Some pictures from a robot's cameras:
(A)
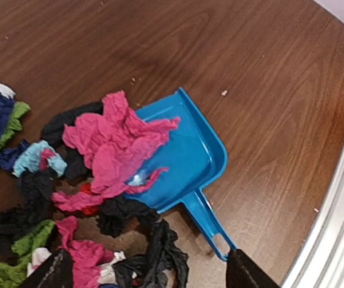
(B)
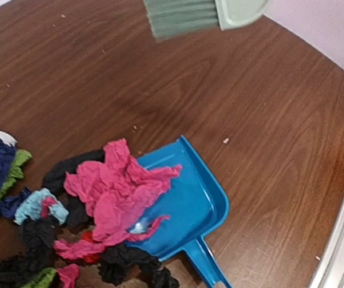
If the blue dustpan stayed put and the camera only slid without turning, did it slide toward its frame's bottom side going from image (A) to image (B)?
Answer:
no
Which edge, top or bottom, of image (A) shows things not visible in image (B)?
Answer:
bottom
